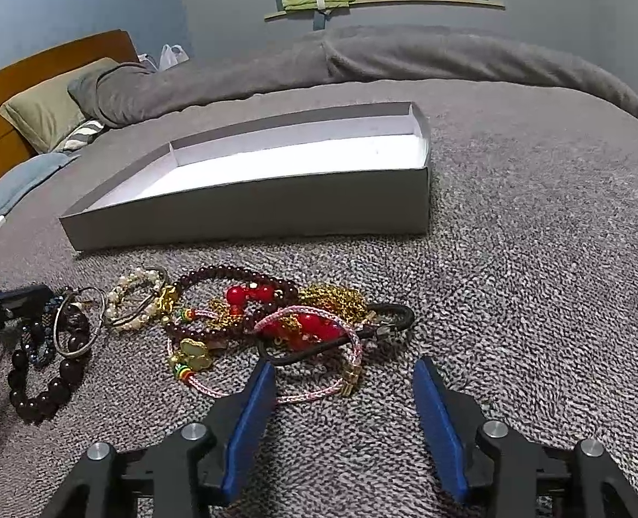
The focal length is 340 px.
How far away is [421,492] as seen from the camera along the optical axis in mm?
85

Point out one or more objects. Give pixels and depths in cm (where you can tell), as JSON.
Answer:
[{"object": "pink cord bracelet", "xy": [313, 364]}, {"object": "grey bedspread", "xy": [537, 282], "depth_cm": 12.8}, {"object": "shallow grey box", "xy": [258, 200], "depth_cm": 17.7}]

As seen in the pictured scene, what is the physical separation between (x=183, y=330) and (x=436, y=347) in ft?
0.362

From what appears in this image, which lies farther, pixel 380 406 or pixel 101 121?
pixel 101 121

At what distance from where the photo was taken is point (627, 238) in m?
0.132

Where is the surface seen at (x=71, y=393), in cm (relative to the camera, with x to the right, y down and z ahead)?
(-14.1, 7.1, 13.9)

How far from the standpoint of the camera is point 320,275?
16.1 centimetres

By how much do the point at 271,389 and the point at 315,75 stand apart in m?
0.788

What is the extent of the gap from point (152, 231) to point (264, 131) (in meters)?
0.190

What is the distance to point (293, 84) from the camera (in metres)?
0.749

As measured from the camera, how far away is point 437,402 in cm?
8.4

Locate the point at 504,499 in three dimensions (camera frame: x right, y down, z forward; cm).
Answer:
(3.6, 4.7, 4.6)

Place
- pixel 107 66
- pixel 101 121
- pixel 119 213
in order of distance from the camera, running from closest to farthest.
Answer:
pixel 119 213 < pixel 101 121 < pixel 107 66

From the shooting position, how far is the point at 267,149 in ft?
1.158

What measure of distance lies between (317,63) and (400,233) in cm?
72.2

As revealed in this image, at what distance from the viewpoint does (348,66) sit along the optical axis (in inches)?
26.95

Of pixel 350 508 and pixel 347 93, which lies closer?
pixel 350 508

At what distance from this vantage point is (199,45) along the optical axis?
2.143m
